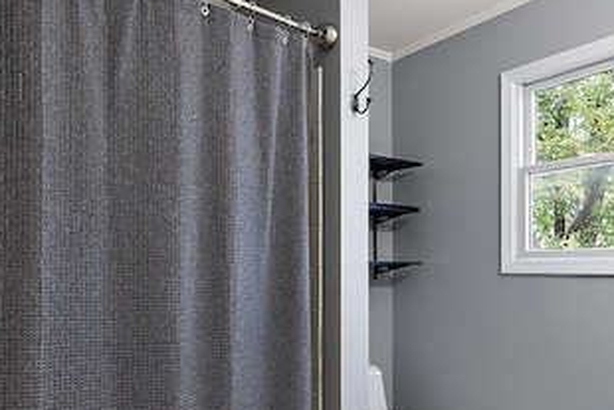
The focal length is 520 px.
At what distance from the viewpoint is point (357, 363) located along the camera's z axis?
1.73 metres

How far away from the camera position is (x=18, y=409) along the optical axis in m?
1.21

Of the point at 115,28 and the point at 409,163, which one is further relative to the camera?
the point at 409,163

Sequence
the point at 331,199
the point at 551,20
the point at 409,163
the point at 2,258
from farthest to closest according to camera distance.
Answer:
the point at 409,163 > the point at 551,20 > the point at 331,199 > the point at 2,258

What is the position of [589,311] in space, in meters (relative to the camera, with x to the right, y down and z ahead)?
(1.11, 0.42, 1.91)

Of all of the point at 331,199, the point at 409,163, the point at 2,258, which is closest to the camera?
the point at 2,258

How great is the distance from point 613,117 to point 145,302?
184 cm

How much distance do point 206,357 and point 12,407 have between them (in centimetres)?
46

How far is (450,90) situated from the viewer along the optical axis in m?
2.63

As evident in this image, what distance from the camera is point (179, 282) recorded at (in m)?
1.45

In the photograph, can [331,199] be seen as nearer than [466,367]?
Yes

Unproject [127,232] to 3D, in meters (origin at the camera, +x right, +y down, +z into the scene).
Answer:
(-0.45, 0.08, 1.40)

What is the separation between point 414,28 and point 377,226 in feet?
3.40

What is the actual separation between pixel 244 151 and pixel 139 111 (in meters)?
0.30

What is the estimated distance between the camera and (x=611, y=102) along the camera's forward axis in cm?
201

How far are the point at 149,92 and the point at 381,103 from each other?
1.74 meters

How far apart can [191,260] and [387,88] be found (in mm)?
1889

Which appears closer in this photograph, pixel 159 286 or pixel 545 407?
pixel 159 286

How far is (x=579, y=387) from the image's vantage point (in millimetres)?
1901

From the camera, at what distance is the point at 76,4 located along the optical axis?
1.40 meters

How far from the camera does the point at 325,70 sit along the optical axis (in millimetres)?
1868

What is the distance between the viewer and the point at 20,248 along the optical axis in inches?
49.6

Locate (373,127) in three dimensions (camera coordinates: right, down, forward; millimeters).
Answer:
(390, -418, 2961)
